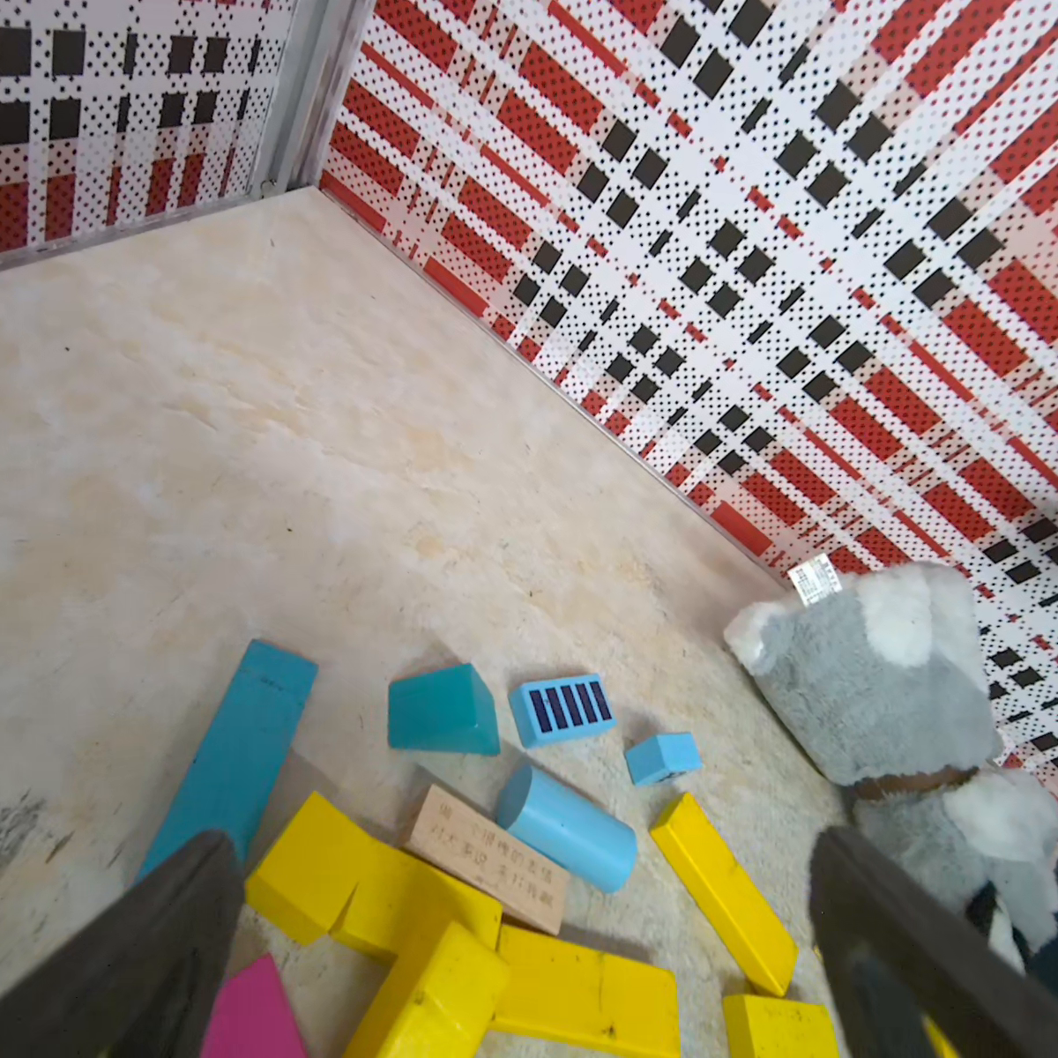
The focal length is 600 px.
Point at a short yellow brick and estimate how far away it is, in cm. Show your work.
Location: (302, 883)
Endpoints: (275, 844), (349, 899)
Span in the image = sqrt((349 - 275)**2 + (899 - 844)**2) = 92 px
Physical span ~ 3.0 cm
Depth = focal length * physical span / span in the image = 600 * 3.0 / 92 = 19.6 cm
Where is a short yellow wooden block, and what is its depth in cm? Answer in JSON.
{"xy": [726, 894], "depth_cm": 30.7}
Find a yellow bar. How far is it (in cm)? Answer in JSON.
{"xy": [432, 1008], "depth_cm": 18.6}
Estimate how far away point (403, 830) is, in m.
0.249
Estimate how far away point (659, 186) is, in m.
0.469
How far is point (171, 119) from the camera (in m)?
0.401
